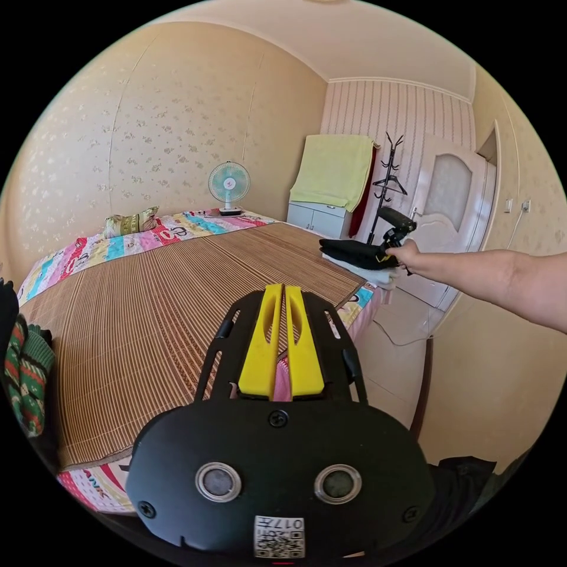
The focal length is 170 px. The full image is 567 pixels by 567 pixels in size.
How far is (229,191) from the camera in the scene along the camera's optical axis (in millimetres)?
1611

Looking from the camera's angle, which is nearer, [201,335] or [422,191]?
[201,335]

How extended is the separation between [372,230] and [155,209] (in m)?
2.836

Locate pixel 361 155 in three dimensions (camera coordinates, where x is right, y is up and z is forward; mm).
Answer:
(1113, 1970, 1840)

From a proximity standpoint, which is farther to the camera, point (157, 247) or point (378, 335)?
point (378, 335)

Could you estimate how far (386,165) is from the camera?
1.859 meters

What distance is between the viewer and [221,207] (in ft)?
6.452

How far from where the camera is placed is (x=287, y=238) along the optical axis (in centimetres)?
116.5

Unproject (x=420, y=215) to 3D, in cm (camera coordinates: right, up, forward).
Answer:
(207.5, 112.7, 191.1)

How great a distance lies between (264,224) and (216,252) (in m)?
0.698

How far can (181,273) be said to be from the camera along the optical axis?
2.170 ft

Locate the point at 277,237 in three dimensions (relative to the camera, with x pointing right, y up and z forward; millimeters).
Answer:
(-56, 368, 1158)

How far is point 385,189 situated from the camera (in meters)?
1.946

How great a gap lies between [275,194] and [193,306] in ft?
8.643

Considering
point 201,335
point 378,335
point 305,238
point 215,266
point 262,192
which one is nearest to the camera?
point 201,335

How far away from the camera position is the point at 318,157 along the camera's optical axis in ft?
7.415

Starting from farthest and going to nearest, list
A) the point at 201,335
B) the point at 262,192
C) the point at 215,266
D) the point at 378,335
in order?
the point at 262,192
the point at 378,335
the point at 215,266
the point at 201,335

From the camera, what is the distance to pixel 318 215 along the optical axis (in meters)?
2.471

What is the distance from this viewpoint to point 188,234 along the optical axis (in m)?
1.096

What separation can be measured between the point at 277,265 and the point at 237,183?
4.513ft

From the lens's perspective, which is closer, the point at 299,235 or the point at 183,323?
the point at 183,323

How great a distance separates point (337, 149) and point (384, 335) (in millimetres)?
2785

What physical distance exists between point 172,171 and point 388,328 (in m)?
3.096
